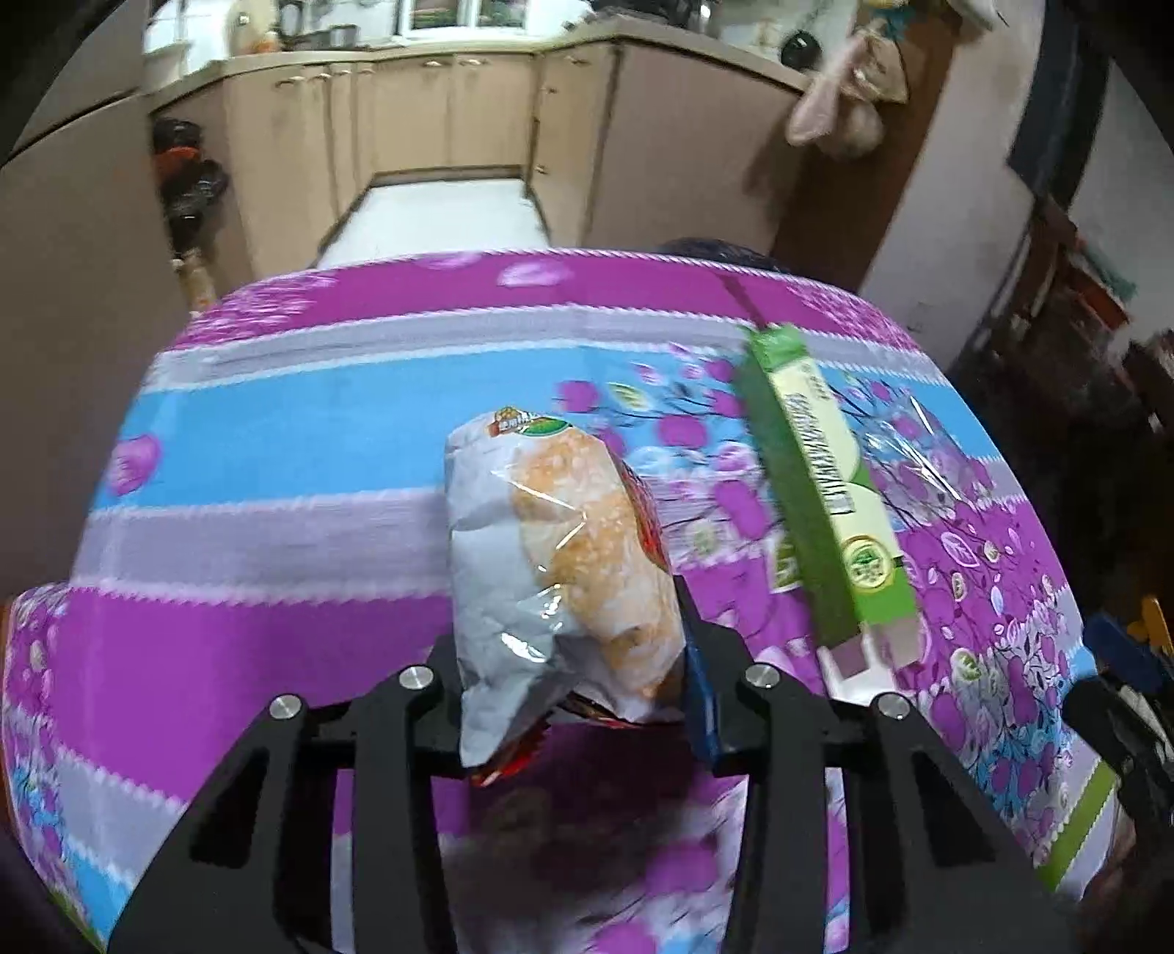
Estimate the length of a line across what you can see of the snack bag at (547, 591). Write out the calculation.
True span ~ 5.0 cm
Edges: (452, 597), (675, 584)
Span in pixels = sqrt((675 - 452)**2 + (597 - 584)**2) = 223 px
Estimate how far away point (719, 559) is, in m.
0.164
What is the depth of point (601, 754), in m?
0.116
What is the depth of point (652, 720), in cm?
9.1
